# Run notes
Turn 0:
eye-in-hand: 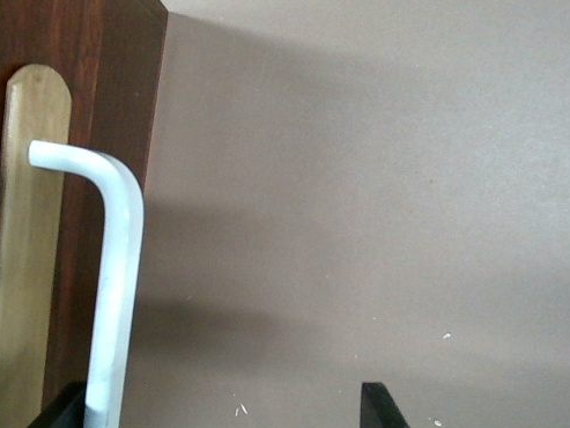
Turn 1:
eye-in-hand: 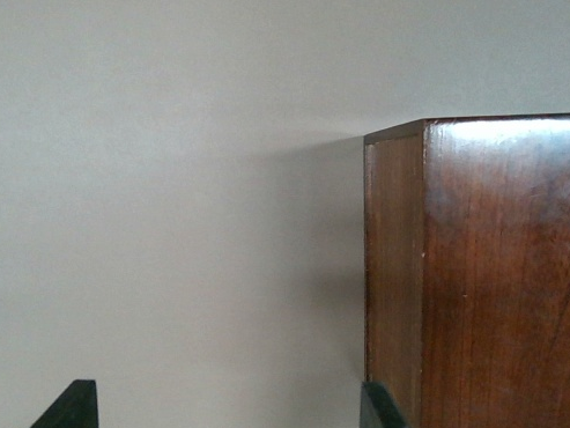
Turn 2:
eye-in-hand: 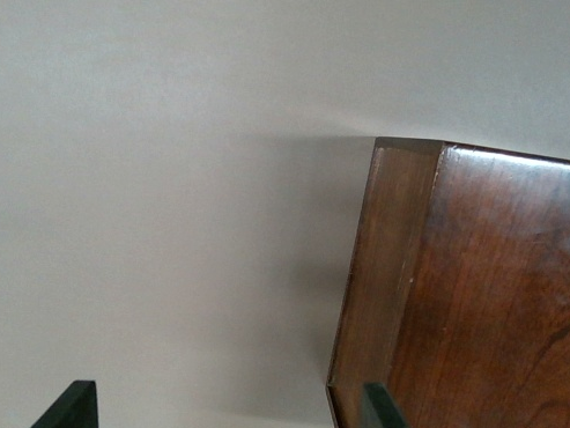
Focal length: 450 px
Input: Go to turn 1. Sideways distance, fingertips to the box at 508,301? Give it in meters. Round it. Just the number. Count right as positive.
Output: +0.23
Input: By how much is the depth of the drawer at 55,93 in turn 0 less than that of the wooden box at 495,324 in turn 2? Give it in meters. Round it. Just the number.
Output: 0.23
